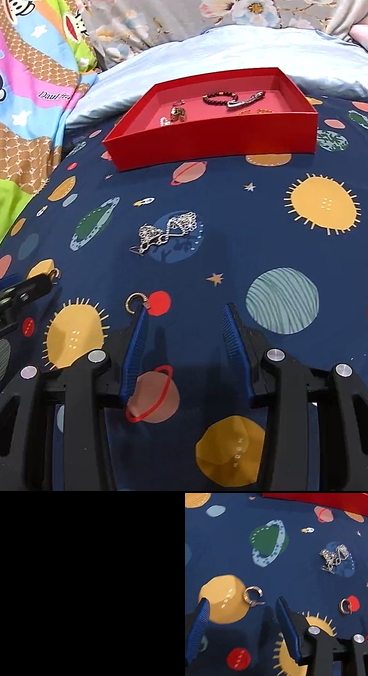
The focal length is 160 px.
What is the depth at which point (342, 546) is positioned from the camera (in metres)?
0.211

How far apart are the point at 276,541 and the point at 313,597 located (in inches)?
3.02

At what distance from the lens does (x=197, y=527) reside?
6.30 inches

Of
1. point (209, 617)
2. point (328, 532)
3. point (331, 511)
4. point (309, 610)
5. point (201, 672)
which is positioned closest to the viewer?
point (201, 672)

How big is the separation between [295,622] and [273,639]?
0.165ft

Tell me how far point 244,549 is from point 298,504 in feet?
0.418

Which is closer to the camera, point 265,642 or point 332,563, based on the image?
point 265,642

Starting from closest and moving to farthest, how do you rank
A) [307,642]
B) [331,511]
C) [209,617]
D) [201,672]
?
[307,642] → [201,672] → [209,617] → [331,511]

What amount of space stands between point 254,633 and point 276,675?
1.72 inches

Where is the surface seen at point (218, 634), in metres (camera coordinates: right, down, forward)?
(-0.046, 0.043, 0.124)

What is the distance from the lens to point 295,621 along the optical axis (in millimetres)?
96

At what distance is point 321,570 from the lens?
183mm

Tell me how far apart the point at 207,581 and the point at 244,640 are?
0.211 feet

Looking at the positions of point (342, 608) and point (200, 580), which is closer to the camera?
point (200, 580)

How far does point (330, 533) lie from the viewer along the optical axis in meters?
0.215

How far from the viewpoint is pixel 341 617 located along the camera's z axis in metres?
0.165

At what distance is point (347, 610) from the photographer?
0.560 feet

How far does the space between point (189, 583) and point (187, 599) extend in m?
0.016

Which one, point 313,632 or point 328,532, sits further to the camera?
point 328,532

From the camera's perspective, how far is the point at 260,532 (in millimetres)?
181

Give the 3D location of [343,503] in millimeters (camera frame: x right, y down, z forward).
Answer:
(127, -136, 240)

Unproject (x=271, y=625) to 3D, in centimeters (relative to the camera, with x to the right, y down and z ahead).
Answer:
(-0.4, 3.7, 14.1)

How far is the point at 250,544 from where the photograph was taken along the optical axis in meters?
0.170
